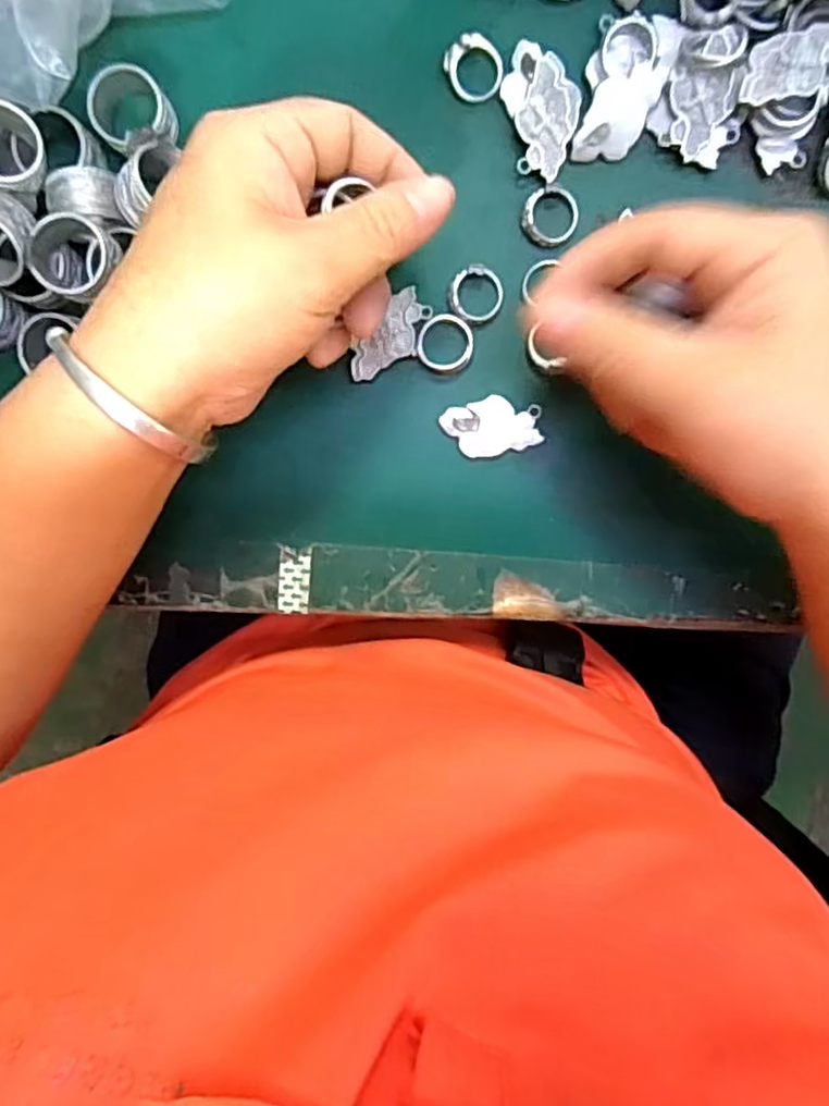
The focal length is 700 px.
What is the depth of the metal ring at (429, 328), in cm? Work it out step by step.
Edges: (445, 313), (445, 375)
Real span ≈ 2.4 cm
Apparent span = 375 - 313 = 62 px
Depth = focal length * real span / apparent span = 700 * 2.4 / 62 = 27.1 cm
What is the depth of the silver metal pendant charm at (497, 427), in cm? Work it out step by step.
Edges: (444, 433), (540, 408)
Real span ≈ 3.9 cm
Apparent span = sqrt((540 - 444)^2 + (433 - 408)^2) = 99 px
Depth = focal length * real span / apparent span = 700 * 3.9 / 99 = 27.6 cm
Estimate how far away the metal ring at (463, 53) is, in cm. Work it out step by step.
Edges: (473, 32), (473, 105)
Real span ≈ 2.7 cm
Apparent span = 105 - 32 = 73 px
Depth = focal length * real span / apparent span = 700 * 2.7 / 73 = 25.9 cm
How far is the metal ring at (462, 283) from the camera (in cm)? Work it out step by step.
Edges: (476, 264), (476, 326)
Real span ≈ 2.4 cm
Apparent span = 326 - 264 = 62 px
Depth = focal length * real span / apparent span = 700 * 2.4 / 62 = 27.1 cm
